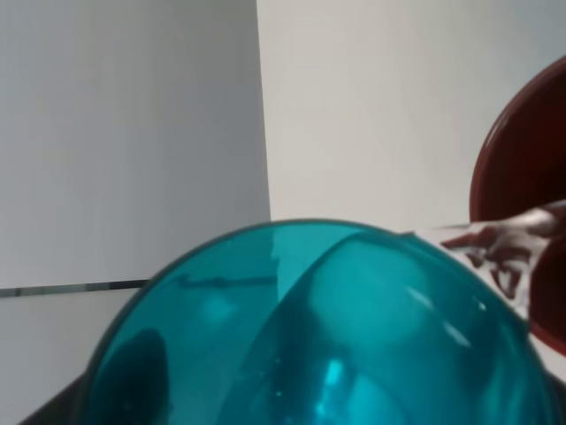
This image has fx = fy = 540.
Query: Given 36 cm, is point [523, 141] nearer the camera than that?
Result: Yep.
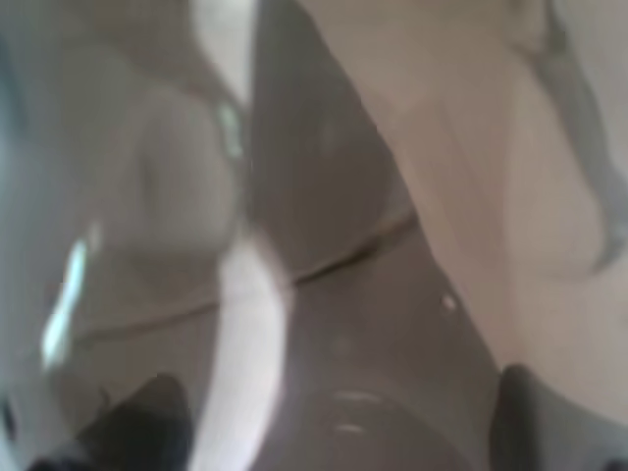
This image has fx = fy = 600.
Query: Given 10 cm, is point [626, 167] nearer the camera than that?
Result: Nope.
